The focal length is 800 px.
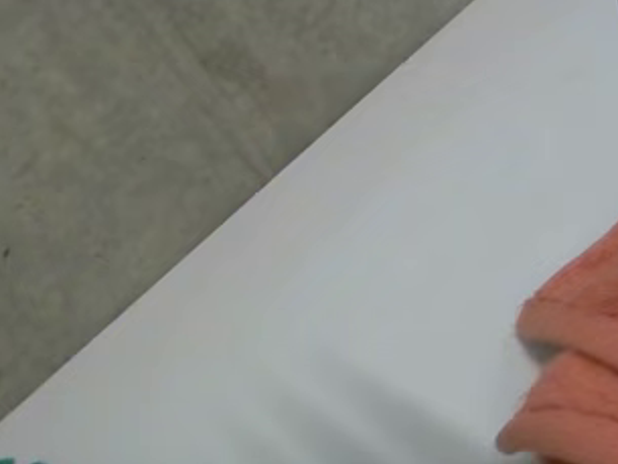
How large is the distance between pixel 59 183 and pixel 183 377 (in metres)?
0.219

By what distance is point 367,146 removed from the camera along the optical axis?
617 mm

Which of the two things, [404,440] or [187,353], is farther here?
[187,353]

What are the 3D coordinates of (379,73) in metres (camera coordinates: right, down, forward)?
(0.066, -0.148, 0.733)

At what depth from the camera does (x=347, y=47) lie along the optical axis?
0.716 metres

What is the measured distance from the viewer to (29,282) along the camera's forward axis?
628mm

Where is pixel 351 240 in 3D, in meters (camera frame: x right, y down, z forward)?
(0.026, 0.004, 0.503)

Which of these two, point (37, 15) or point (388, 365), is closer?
point (388, 365)

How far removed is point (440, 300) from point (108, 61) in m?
0.366

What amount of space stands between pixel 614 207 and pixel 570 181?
0.132 ft

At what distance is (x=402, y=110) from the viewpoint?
2.095 feet

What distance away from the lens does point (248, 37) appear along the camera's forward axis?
674 mm

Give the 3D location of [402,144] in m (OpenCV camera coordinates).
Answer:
(0.067, -0.064, 0.578)

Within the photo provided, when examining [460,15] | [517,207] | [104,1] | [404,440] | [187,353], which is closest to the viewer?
[404,440]

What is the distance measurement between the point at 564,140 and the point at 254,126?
0.315 metres

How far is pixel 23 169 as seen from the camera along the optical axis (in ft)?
2.010

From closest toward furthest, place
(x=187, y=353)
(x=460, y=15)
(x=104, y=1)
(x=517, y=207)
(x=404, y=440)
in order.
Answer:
(x=404, y=440) < (x=517, y=207) < (x=187, y=353) < (x=104, y=1) < (x=460, y=15)

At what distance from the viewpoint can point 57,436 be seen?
54.4 cm

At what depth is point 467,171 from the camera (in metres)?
0.482

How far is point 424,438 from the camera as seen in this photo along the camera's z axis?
0.330 m

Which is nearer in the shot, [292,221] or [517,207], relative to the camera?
[517,207]

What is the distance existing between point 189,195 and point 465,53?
0.259 meters

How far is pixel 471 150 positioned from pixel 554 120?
2.20 inches
